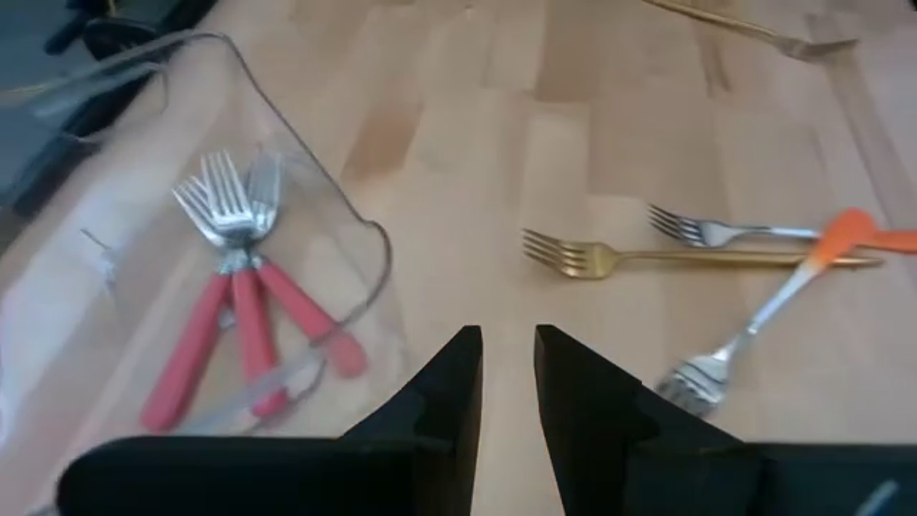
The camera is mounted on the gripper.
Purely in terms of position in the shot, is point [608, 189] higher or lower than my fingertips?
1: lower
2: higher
2
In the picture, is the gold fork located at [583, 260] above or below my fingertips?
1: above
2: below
1
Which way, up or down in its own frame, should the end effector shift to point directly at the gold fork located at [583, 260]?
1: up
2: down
2
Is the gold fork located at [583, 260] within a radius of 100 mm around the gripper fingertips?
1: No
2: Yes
1
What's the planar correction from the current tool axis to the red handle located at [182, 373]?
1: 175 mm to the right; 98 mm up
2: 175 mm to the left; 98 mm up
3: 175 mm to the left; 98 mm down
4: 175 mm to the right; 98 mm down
3
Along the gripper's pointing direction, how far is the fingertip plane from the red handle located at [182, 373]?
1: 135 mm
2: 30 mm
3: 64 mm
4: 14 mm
1
